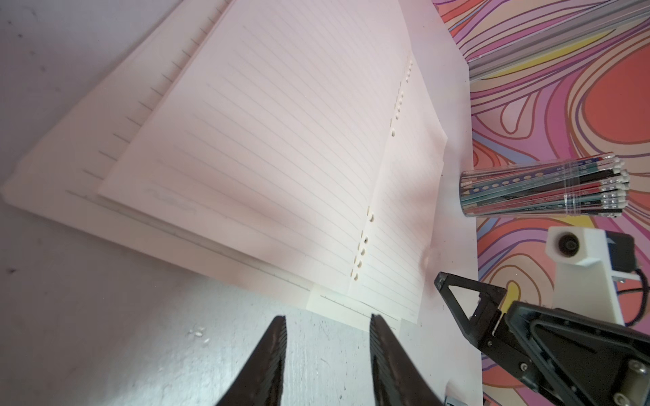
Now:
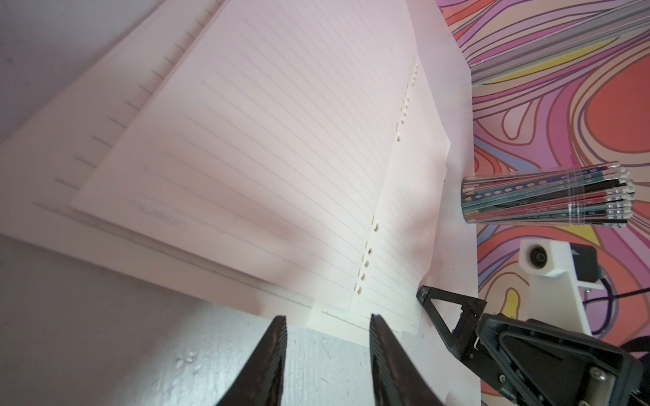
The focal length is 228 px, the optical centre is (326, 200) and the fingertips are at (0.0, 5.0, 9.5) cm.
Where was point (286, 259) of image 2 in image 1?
[286, 244]
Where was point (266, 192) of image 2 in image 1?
[266, 182]
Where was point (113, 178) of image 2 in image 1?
[131, 170]
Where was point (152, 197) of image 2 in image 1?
[165, 186]
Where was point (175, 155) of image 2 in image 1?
[185, 149]
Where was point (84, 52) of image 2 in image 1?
[104, 60]
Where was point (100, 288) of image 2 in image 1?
[121, 265]
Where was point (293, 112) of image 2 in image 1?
[290, 110]
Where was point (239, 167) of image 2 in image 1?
[241, 160]
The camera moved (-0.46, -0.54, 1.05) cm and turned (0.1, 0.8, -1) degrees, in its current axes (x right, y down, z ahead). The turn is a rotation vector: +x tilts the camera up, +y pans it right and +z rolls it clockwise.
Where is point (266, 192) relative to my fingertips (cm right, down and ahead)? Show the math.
Match in image 1: (266, 182)
Lens distortion: small, but non-square pixels can throw off triangulation
Estimated depth ≈ 11.8 cm
Right of the camera = (x - centre x) · depth / focal length = (266 - 326) · 11.8 / 228 = -3.1 cm
Down from the camera = (y - centre y) · depth / focal length = (192 - 200) · 11.8 / 228 = -0.4 cm
From the fingertips = (right, down, depth) - fingertips = (-3.1, -0.4, 11.8) - (0.0, 5.0, 9.5) = (-3.1, -5.4, 2.3) cm
Between the fingers? no
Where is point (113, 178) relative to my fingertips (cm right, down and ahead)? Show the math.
Match in image 1: (131, 170)
Lens distortion: small
With the camera's turn undone = (131, 170) rotated by (-0.1, -0.8, 1) degrees = (126, 167)
Shift in x = 126 - 113 = 13 px
Pixels from centre = 126 - 326 = -200 px
Depth = (focal length · move right - pixels from centre · move ahead) / shift = (228 · (-0.46) - (-200) · 1.05) / 13 = (-104.88 - (-210)) / 13 = 105.12 / 13 = 8.1 cm
Right of the camera = (x - centre x) · depth / focal length = (113 - 326) · 8.1 / 228 = -7.6 cm
Down from the camera = (y - centre y) · depth / focal length = (178 - 200) · 8.1 / 228 = -0.8 cm
From the fingertips = (right, down, depth) - fingertips = (-7.6, -0.8, 8.1) - (0.0, 5.0, 9.5) = (-7.6, -5.8, -1.4) cm
Between the fingers? no
